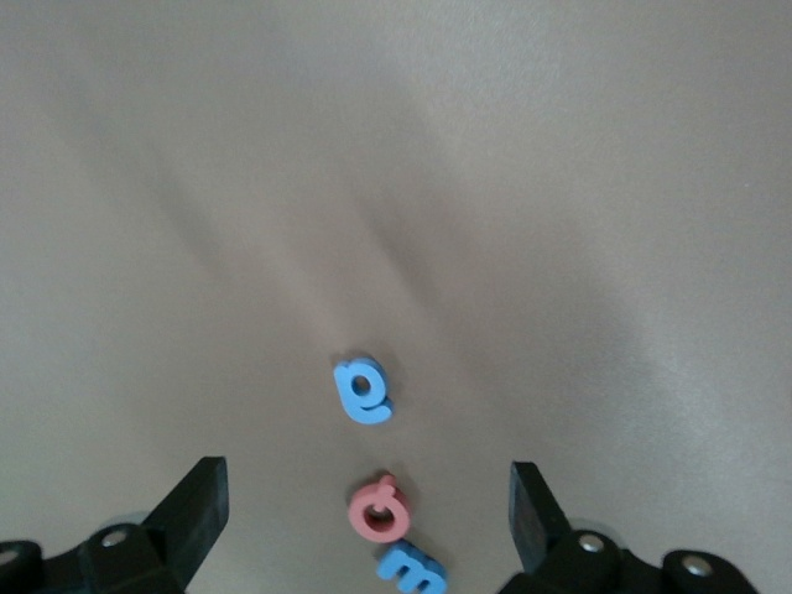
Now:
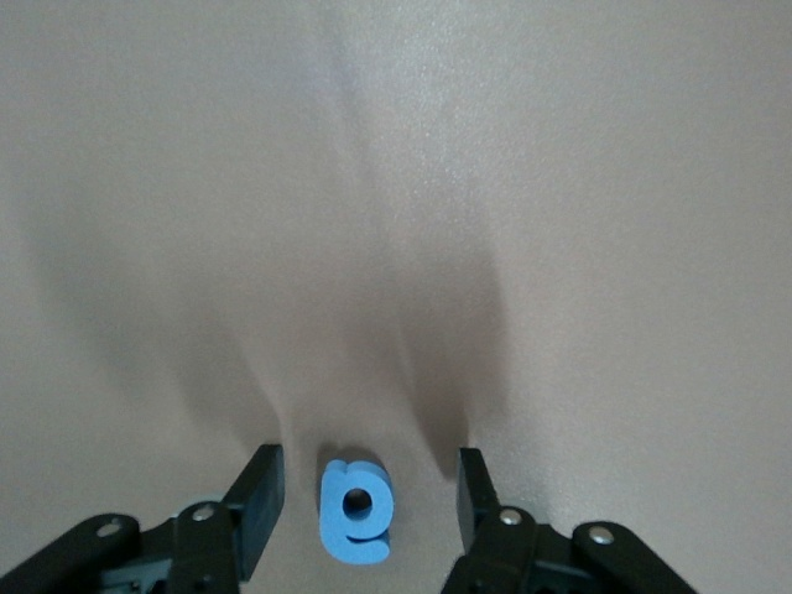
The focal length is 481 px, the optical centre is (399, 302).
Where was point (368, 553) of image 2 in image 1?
[378, 415]
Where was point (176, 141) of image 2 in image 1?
[179, 188]
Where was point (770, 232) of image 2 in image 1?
[597, 117]
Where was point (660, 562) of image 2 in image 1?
on the gripper
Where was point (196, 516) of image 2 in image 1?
on the gripper
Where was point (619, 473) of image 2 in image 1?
[536, 325]
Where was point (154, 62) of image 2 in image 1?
[149, 142]
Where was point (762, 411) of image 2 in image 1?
[633, 253]
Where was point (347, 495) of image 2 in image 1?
[357, 382]
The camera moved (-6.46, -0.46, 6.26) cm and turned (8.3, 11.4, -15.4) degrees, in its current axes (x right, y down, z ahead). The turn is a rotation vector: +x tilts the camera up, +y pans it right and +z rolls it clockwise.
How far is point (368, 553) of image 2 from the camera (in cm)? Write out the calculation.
Match in image 1: (378, 415)
Lens distortion: small
Without the rotation = (378, 415) rotated by (-8.3, -11.4, 15.4) degrees = (236, 473)
Shift in x = 236 − 368 = -132 px
Pixels from centre = 236 − 399 = -163 px
Depth = (focal length × move right − pixels from centre × move ahead) / shift = (481 × (-6.46) − (-163) × 6.26) / (-132) = (-3107.26 − (-1020.38)) / (-132) = -2086.88 / (-132) = 15.8 cm
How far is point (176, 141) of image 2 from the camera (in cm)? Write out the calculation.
Match in image 1: (179, 188)
Lens distortion: small
Without the rotation = (179, 188) rotated by (-8.3, -11.4, 15.4) degrees = (95, 179)
Shift in x = 95 − 176 = -81 px
Pixels from centre = 95 − 399 = -304 px
Depth = (focal length × move right − pixels from centre × move ahead) / shift = (481 × (-6.46) − (-304) × 6.26) / (-81) = (-3107.26 − (-1903.04)) / (-81) = -1204.22 / (-81) = 14.9 cm
